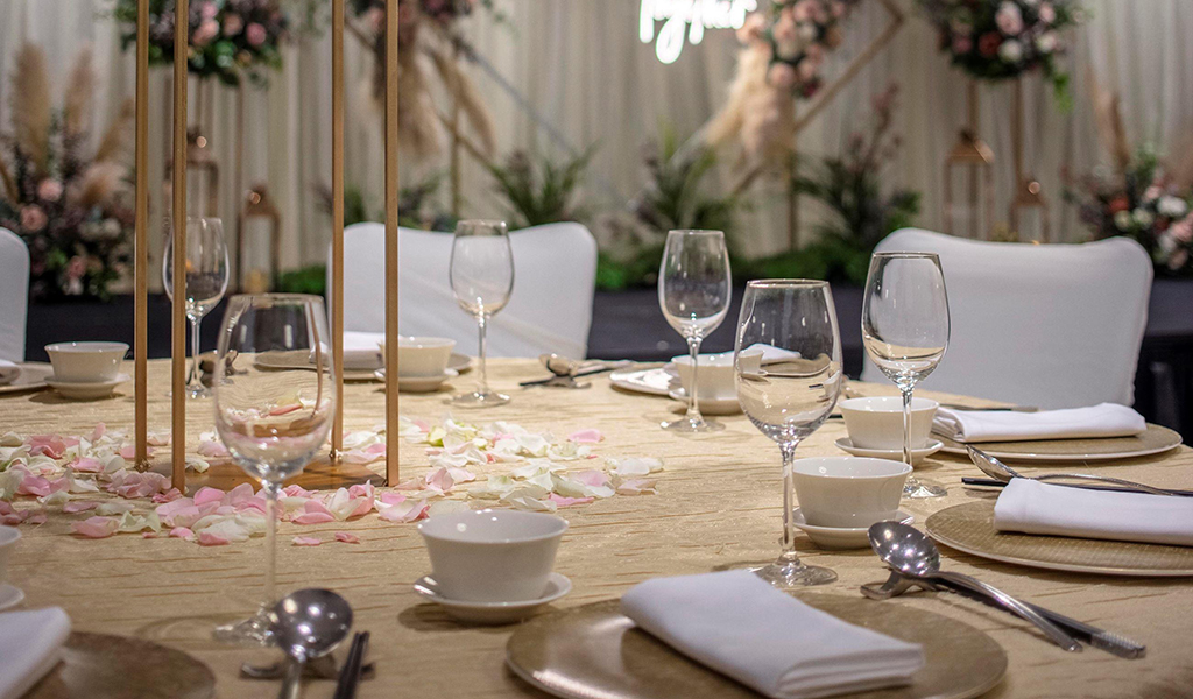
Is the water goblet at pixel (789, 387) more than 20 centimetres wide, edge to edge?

Nope

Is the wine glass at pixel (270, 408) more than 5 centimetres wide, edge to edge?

Yep

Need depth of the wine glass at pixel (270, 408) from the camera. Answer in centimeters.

About 112 centimetres

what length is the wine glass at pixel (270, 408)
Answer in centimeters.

About 23 centimetres

